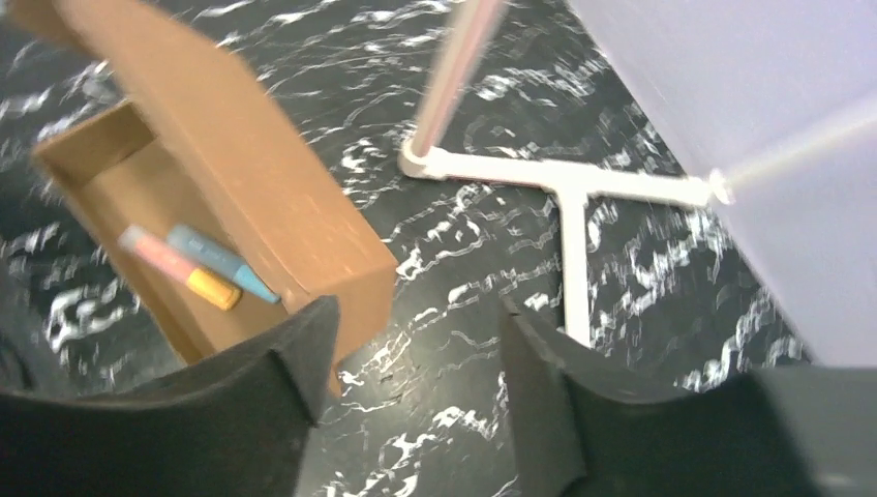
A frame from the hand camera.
If I tell the robot to shift its gripper rightward in the camera frame, will that help it reach the orange marker at (138, 242)?
Answer: no
Seen from the camera, would moving rightward make the gripper's sideways miss of the orange marker at (138, 242) worse?
Answer: yes
